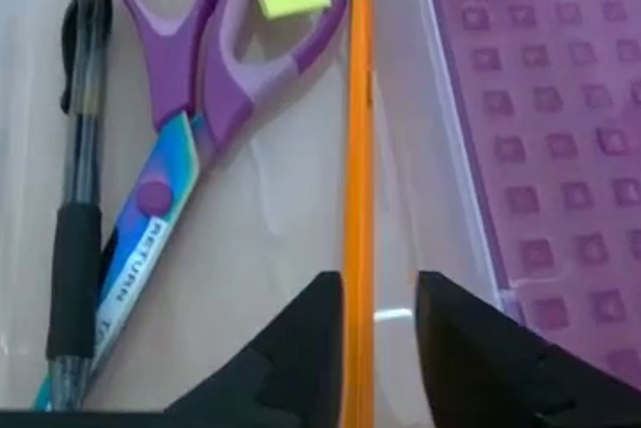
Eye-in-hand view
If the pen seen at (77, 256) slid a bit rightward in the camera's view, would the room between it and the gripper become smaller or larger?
smaller

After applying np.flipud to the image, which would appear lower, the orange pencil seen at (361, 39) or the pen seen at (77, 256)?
the orange pencil

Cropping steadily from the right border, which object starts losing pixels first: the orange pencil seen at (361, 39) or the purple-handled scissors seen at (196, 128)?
the orange pencil

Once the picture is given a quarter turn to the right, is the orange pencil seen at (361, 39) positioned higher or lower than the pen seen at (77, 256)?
lower

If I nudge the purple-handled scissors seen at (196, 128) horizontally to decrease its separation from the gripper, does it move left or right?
right

